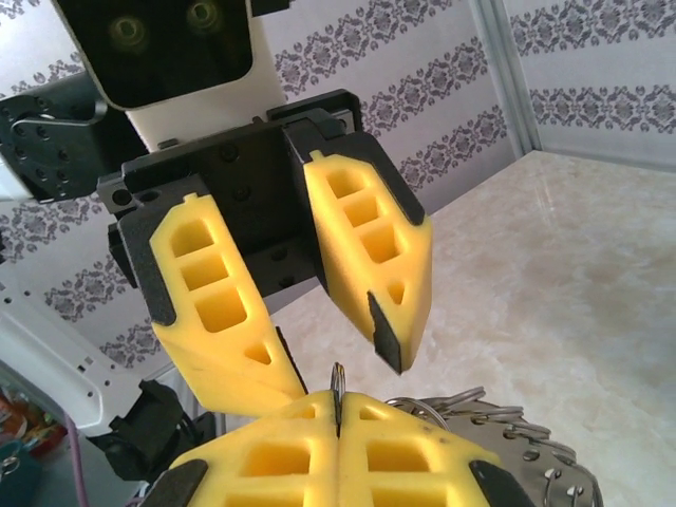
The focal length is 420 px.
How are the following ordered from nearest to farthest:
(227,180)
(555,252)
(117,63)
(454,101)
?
(117,63) < (227,180) < (555,252) < (454,101)

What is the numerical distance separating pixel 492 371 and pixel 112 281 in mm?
626

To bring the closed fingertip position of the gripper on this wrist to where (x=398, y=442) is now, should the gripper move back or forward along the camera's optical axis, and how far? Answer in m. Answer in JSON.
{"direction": "back", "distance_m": 0.022}

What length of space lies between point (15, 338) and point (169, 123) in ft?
1.204

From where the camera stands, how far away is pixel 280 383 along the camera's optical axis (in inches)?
3.67

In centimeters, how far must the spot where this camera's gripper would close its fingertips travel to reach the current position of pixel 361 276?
3.5

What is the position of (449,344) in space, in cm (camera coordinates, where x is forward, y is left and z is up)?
(50.3, -13.5, -10.5)

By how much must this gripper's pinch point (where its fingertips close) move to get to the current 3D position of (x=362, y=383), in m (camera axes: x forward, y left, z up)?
(0.424, -0.030, -0.122)

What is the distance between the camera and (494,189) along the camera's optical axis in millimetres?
755

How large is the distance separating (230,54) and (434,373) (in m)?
0.431

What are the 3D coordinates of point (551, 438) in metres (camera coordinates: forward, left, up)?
(0.358, -0.186, -0.157)

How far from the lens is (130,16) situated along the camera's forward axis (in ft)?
0.336

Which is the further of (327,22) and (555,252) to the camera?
(327,22)

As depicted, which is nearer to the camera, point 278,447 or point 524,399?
point 278,447

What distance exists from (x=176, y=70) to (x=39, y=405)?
1.451 ft

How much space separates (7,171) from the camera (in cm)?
22.6

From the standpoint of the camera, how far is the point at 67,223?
0.664 meters

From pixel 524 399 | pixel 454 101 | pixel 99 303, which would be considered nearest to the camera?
pixel 524 399

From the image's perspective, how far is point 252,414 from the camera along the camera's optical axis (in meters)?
0.101

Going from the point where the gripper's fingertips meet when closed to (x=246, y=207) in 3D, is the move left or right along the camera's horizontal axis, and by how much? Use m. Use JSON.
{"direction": "left", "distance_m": 0.033}

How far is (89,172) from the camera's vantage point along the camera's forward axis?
0.685ft

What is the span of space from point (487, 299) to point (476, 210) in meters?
0.238

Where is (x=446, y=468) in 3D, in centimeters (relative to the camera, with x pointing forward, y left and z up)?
(6.2, -1.6, -3.1)

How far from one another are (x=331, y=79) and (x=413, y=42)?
16.2cm

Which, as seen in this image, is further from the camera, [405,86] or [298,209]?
[405,86]

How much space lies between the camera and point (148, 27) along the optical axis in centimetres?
10.6

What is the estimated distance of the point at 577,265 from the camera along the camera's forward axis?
507 millimetres
